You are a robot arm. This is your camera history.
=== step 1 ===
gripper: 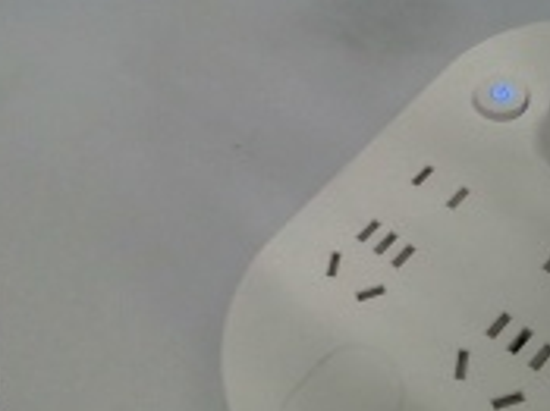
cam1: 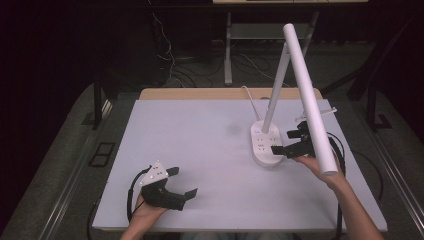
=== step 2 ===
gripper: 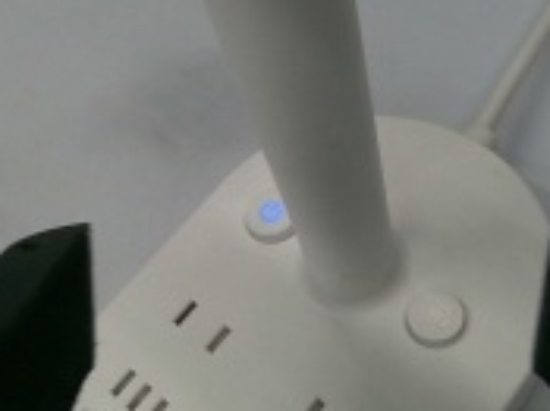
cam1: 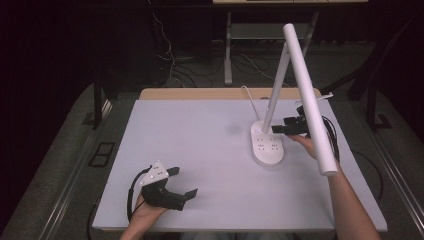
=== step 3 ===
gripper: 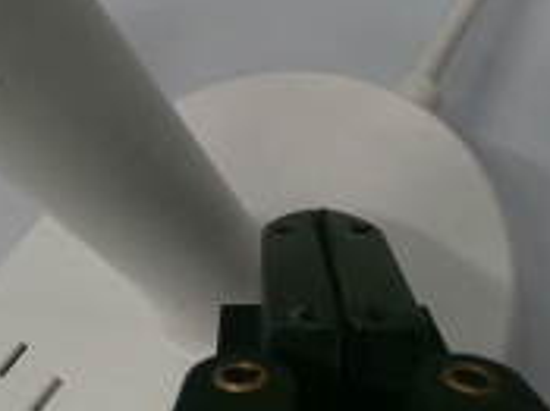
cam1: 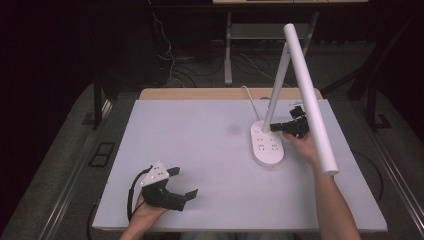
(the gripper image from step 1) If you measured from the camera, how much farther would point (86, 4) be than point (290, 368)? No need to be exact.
14 centimeters
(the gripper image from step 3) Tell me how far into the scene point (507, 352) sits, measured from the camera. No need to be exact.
11 centimeters
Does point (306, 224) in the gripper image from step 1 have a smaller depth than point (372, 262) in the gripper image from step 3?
no
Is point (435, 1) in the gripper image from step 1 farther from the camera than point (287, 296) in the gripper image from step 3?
yes
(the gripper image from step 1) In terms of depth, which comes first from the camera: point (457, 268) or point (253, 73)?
point (457, 268)
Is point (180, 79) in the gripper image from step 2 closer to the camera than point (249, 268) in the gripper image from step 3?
no
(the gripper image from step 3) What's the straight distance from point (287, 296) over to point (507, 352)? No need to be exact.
5 centimeters
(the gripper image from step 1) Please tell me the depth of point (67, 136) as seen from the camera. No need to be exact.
28 centimeters
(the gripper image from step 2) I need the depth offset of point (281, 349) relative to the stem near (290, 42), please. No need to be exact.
7 centimeters
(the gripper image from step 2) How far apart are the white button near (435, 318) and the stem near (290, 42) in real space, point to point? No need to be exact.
9 centimeters
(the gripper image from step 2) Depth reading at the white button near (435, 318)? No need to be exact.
16 centimeters
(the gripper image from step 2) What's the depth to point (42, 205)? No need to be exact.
25 centimeters
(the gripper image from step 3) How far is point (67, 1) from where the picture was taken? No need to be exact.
7 centimeters
